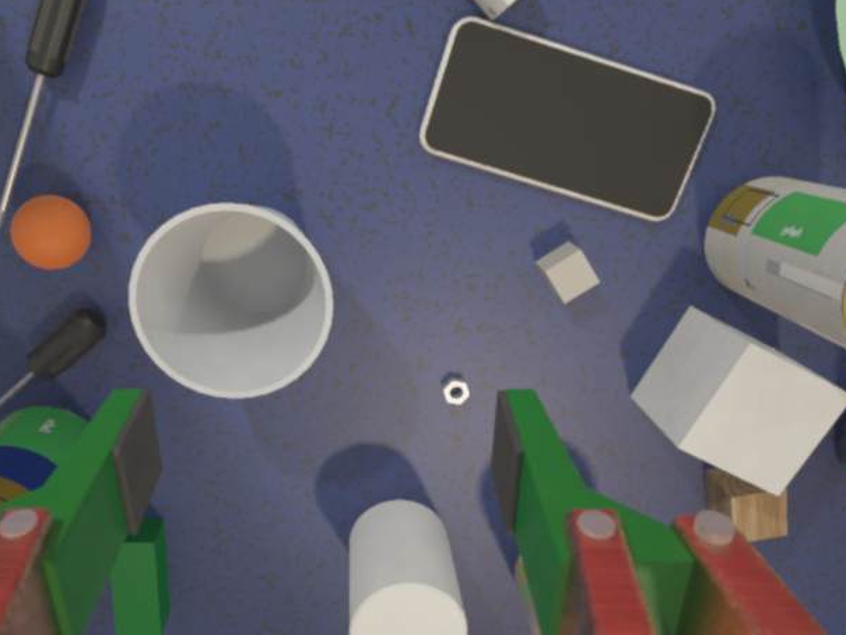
lateral correction for the screwdriver at x=49, y=44:
15 cm left
tool tip to the ball along axis:
22 cm
fingertip plane to the screwdriver at x=49, y=44:
25 cm
the phone lateral side vs the fingertips:
right
lateral correction for the block at x=567, y=272:
right
the nut forward distance from tips along the gripper's pointing direction:
24 cm
left or right from the gripper to the cylinder at x=403, y=574:
right
